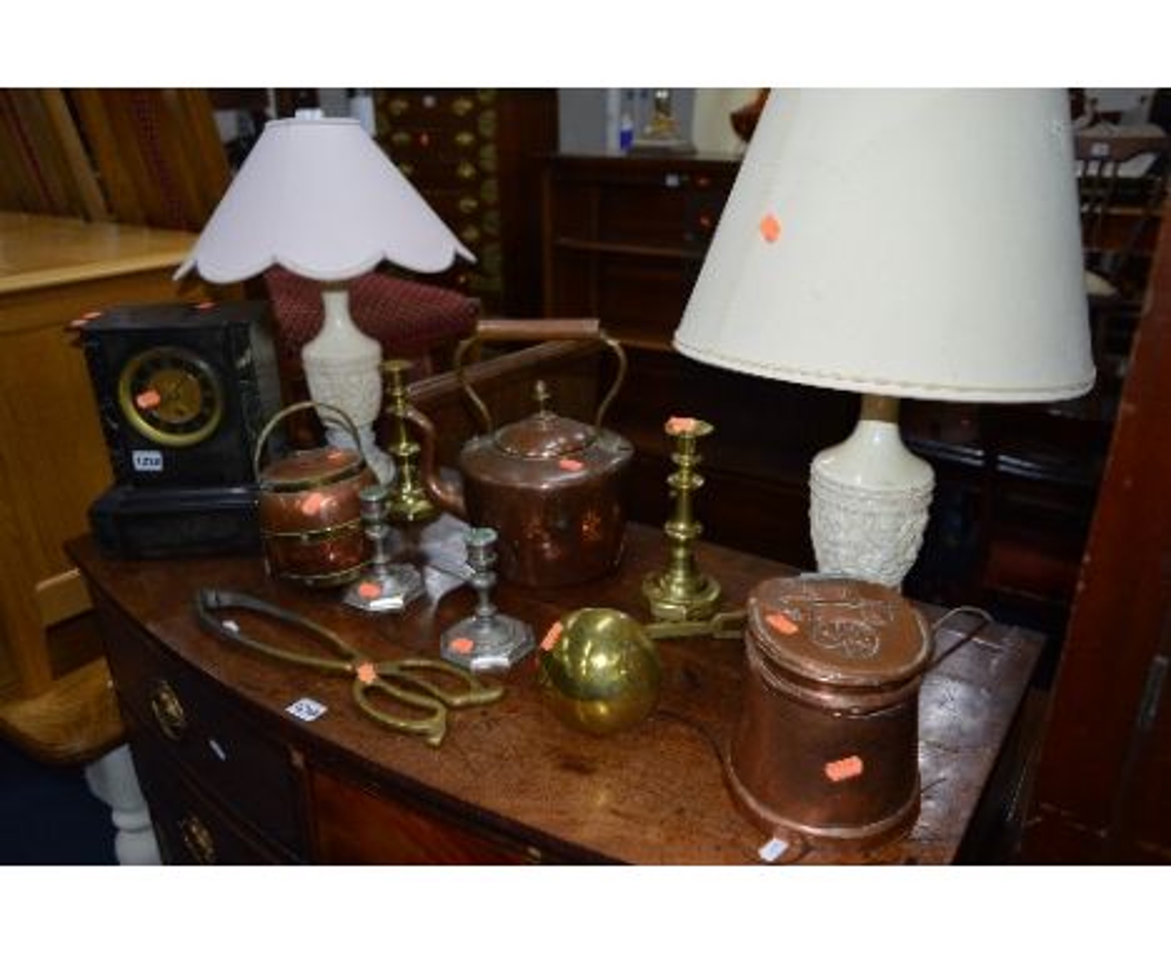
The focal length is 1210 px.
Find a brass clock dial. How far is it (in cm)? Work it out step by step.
Position in the image: (171, 396)
Edges: (126, 364), (216, 426)
Apparent size = √((216 − 126)² + (426 − 364)²) = 109 px
True size ≈ 13.0 cm
Distance = focal length × true size / apparent size = 1210 × 13.0 / 109 = 144.3 cm
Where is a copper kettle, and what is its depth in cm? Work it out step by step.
Position in the image: (539, 474)
Edges: (506, 321), (561, 584)
Apparent size = √((561 − 506)² + (584 − 321)²) = 269 px
True size ≈ 28.6 cm
Distance = focal length × true size / apparent size = 1210 × 28.6 / 269 = 128.6 cm
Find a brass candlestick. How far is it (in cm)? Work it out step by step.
Position in the image: (681, 534)
Edges: (681, 619), (686, 419)
Apparent size = √((686 − 681)² + (619 − 419)²) = 200 px
True size ≈ 21.4 cm
Distance = focal length × true size / apparent size = 1210 × 21.4 / 200 = 129.5 cm
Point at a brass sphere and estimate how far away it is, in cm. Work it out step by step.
Position in the image: (599, 671)
Edges: (584, 609), (616, 732)
Apparent size = √((616 − 584)² + (732 − 609)²) = 127 px
True size ≈ 11.5 cm
Distance = focal length × true size / apparent size = 1210 × 11.5 / 127 = 109.6 cm
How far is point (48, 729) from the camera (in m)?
1.895
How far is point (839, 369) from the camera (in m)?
0.998
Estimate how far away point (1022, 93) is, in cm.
96.5
